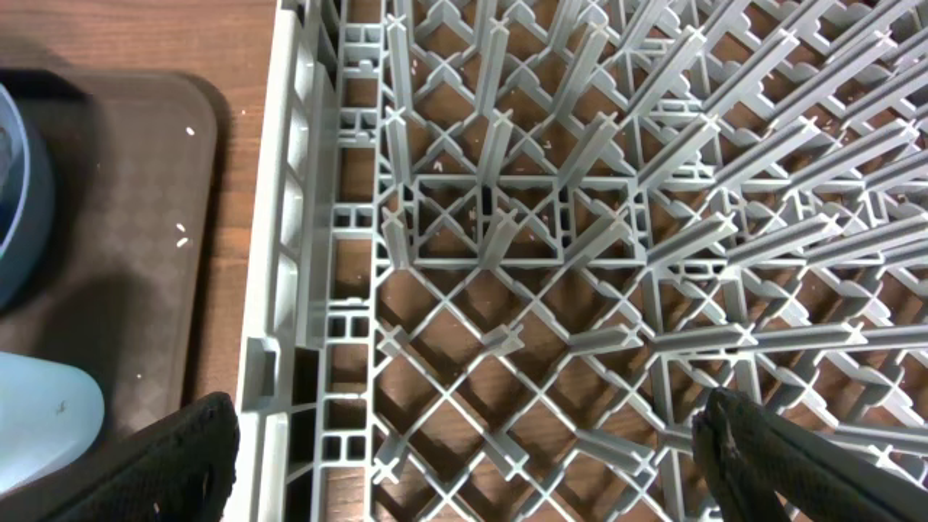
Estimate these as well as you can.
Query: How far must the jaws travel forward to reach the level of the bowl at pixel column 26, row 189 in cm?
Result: 16.8 centimetres
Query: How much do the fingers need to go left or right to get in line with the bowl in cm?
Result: left: 23.1 centimetres
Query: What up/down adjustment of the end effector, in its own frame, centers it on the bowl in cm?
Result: up: 0.2 centimetres
